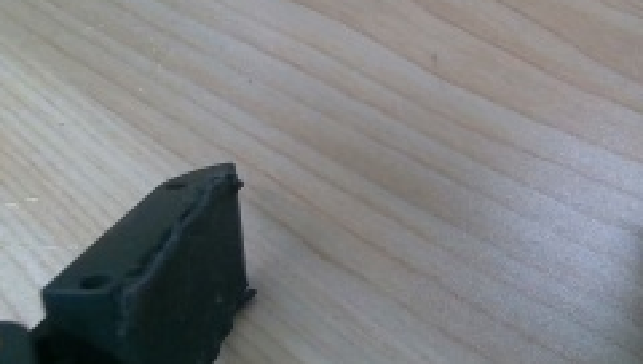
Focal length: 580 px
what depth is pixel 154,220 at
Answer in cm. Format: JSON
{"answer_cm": 7.3}
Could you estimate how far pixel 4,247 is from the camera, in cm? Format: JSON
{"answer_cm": 11.6}
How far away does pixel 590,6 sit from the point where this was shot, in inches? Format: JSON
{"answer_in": 4.8}
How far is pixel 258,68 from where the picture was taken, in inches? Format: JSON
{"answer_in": 5.0}
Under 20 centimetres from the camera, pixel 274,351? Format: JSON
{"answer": true}
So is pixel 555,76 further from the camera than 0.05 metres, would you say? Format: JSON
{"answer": true}
